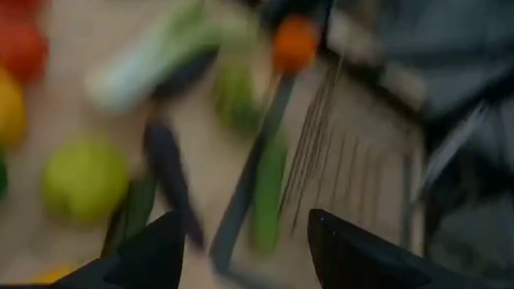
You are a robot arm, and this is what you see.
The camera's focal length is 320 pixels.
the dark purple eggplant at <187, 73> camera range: 42.1 centimetres
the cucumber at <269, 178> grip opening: 3.2 centimetres
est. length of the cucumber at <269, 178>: 14.9 centimetres
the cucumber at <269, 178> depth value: 39.5 centimetres
